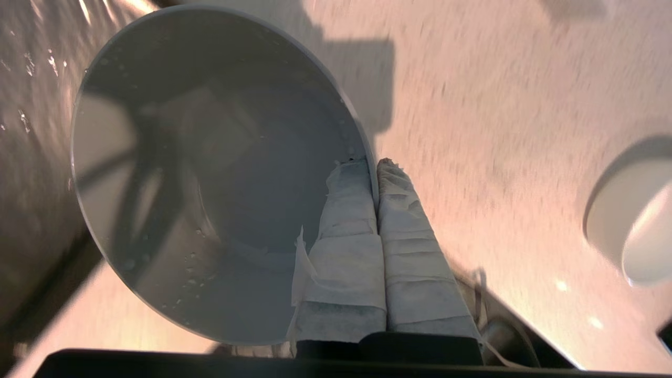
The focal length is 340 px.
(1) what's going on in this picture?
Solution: a gripper with wrapped fingers is holding the rim of a round pale bowl over a light-coloured counter, with a white cup-like item off to the right.
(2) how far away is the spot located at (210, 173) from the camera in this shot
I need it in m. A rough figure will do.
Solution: 0.18
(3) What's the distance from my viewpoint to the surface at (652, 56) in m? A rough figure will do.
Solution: 0.26
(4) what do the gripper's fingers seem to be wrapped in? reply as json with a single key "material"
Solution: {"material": "white tape"}
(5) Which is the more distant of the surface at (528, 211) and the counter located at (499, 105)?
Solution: surface at (528, 211)
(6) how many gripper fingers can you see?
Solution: two fingers
